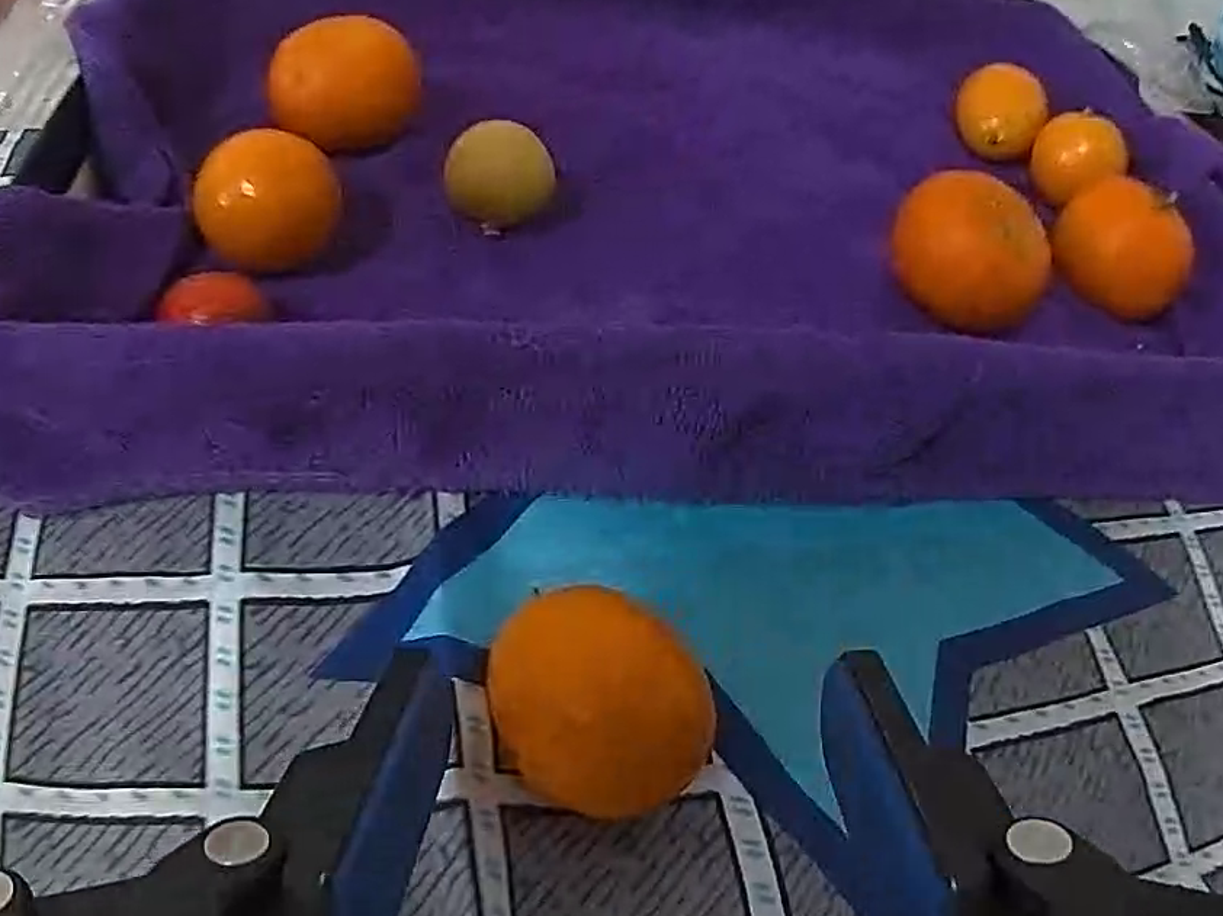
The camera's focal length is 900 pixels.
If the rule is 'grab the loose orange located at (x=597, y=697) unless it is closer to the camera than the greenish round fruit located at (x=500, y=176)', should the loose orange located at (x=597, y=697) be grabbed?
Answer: no
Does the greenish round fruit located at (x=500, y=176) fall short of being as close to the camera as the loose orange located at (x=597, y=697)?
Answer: yes
